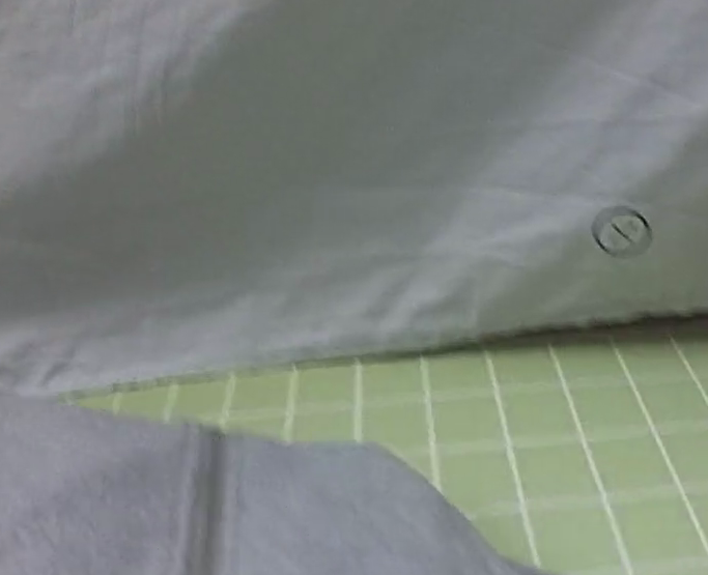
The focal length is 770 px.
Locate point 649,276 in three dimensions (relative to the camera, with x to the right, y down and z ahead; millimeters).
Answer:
(162, -10, 408)

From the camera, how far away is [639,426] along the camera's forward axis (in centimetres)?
38.0

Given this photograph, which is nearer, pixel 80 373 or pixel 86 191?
pixel 86 191

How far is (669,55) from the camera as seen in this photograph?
363 mm

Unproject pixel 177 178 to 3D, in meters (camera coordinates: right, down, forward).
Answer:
(-0.101, -0.064, 0.432)

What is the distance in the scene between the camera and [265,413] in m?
0.432

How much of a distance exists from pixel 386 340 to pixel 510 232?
0.098 metres

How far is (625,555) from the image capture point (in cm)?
30.2

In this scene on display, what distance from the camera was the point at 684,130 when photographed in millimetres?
369

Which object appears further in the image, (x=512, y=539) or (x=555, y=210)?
(x=555, y=210)

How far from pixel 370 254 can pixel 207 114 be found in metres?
0.125

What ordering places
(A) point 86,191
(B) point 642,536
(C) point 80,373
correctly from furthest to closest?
(C) point 80,373 → (A) point 86,191 → (B) point 642,536

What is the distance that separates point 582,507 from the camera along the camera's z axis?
33.3 centimetres

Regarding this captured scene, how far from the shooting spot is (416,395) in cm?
42.8

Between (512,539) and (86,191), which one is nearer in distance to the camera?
(512,539)

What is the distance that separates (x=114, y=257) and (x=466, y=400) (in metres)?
0.231

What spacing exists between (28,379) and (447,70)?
1.072 feet

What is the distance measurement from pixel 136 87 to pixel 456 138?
0.578ft

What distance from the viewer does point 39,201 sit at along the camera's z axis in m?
0.439

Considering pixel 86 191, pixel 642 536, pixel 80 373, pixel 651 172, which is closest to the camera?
pixel 642 536

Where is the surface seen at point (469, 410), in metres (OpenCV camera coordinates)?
(0.062, 0.066, 0.409)

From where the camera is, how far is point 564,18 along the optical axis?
1.221 ft

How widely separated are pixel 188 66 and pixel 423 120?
0.423 ft
